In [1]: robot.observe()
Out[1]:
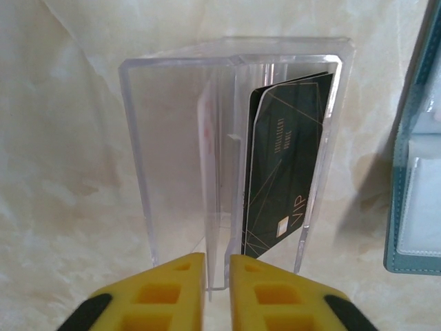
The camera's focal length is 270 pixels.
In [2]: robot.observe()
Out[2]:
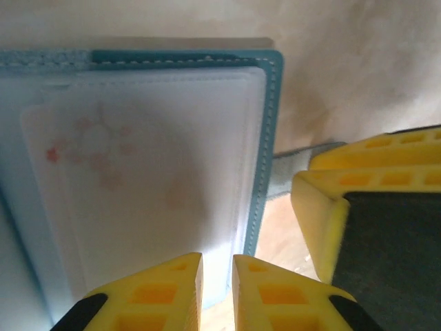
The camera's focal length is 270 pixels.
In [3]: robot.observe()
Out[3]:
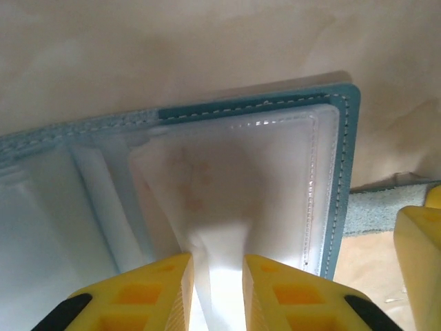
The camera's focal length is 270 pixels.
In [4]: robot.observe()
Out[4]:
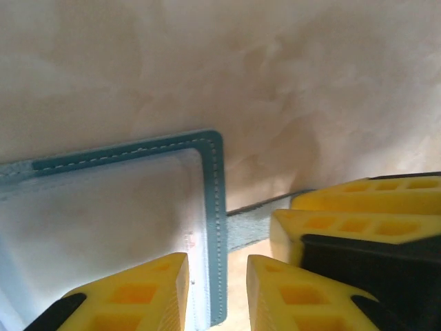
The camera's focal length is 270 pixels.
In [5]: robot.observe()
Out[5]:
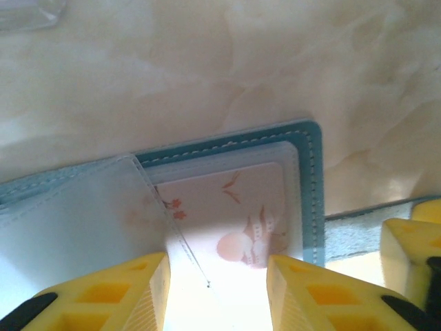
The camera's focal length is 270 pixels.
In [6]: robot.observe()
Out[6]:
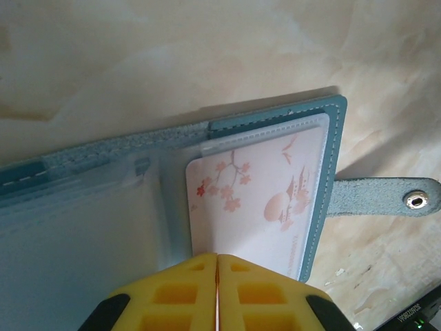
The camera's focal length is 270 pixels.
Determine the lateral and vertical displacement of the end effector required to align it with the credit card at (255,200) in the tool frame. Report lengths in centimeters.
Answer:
right by 1.3cm / up by 2.0cm
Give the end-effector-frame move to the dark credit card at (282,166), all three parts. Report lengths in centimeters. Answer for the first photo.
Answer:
right by 2.7cm / up by 2.2cm / forward by 3.5cm
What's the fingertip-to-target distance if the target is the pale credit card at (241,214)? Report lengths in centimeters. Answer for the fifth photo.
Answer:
2.0cm
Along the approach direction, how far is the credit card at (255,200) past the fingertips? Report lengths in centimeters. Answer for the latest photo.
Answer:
1.1cm
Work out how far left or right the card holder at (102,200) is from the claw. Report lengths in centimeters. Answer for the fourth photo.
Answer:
left by 3.9cm
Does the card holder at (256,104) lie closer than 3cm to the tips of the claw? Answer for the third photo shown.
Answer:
no
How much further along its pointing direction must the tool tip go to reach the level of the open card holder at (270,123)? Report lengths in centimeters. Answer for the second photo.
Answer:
2.8cm
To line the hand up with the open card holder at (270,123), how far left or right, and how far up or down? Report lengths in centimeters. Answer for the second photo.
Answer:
right by 1.9cm / up by 4.3cm
